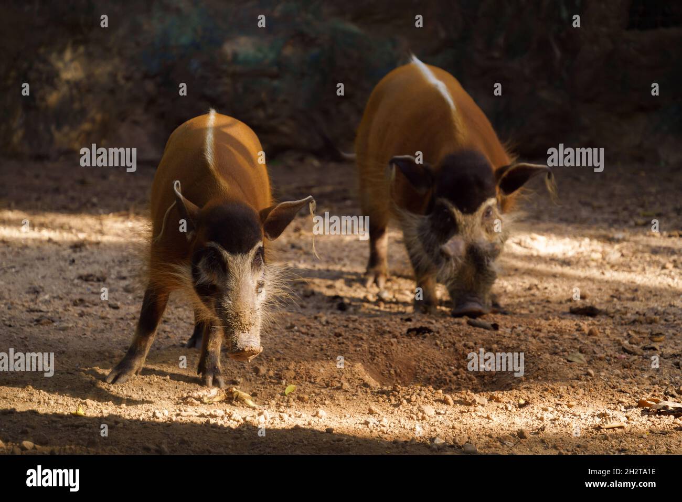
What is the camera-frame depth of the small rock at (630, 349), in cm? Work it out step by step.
Edge pixels: (621, 344), (642, 354)
Real size across the view ≈ 15.1 cm
Size in pixels = √((642 − 621)² + (354 − 344)²) = 23 px
Focal length ≈ 840 px
Distance from the camera = focal length × real size ÷ size in pixels = 840 × 15.1 ÷ 23 = 551.5 cm
